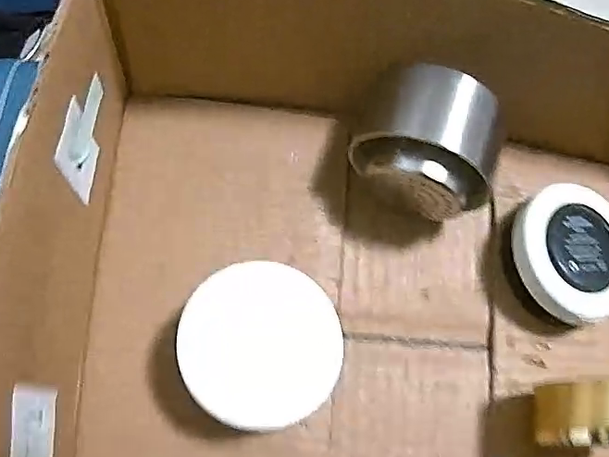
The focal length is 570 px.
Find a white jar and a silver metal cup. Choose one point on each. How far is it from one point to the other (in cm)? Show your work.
White jar: pixel (259, 357), depth ≈ 22.2 cm
Silver metal cup: pixel (429, 139), depth ≈ 21.9 cm
Offset in the image plane ≈ 11.3 cm
Depth offset = 22.2 - 21.9 = 0.3 cm
Total distance = sqrt(offset in the image plane^2 + depth offset^2) = sqrt(11.3^2 + 0.3^2) = 11.3 cm
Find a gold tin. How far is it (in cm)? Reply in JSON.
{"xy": [592, 414], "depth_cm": 21.4}
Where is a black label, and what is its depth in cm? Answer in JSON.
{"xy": [577, 252], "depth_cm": 25.1}
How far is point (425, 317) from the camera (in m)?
0.27
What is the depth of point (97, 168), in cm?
24.9
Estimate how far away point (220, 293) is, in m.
0.23
